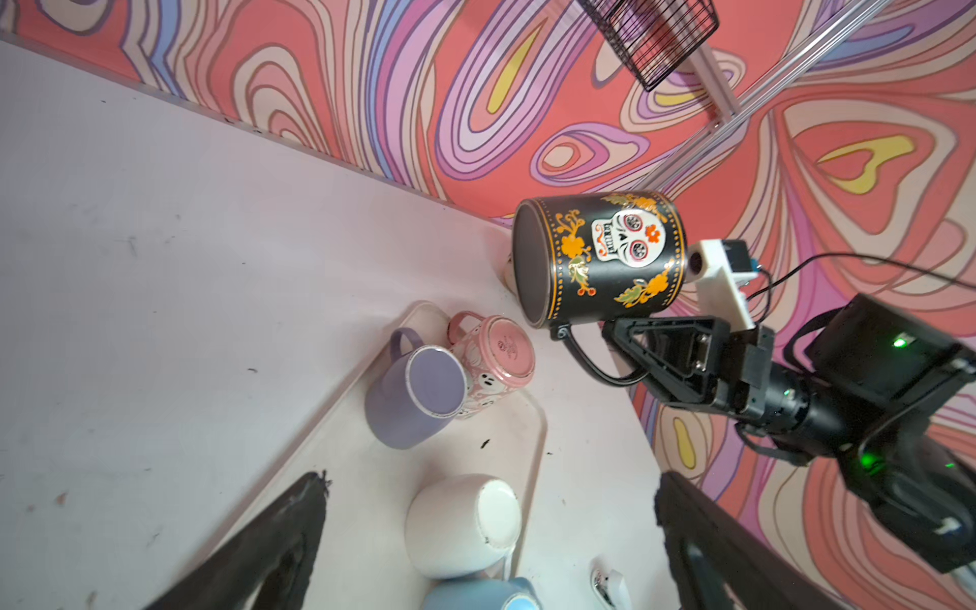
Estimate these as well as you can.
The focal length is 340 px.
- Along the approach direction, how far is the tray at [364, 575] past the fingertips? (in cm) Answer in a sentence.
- The fingertips would draw level with the tray at [364, 575] after a forward move of 10.9 centimeters.
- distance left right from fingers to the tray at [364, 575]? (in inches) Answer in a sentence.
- Seen from the wrist camera, the tray at [364, 575] is offset from the fingertips by 4.4 inches left.
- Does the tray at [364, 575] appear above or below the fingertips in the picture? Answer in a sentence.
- In the picture, the tray at [364, 575] is below the fingertips.
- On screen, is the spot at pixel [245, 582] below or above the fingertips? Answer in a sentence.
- The spot at pixel [245, 582] appears below the fingertips in the picture.
